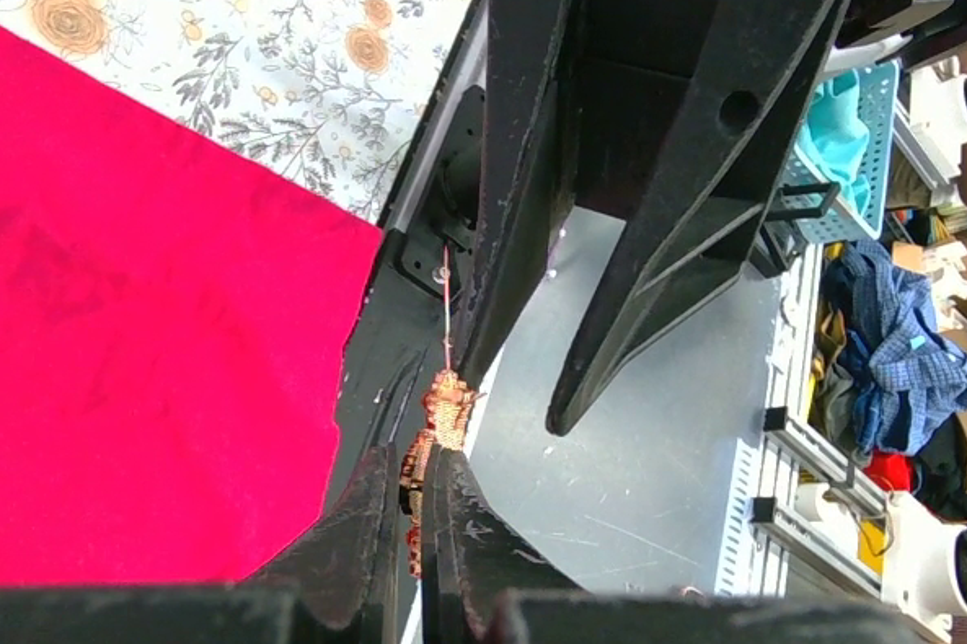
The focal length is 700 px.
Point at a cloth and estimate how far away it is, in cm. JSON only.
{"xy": [909, 367], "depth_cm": 112.6}
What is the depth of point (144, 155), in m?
0.438
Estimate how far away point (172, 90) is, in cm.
45.9
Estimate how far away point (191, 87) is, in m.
0.467
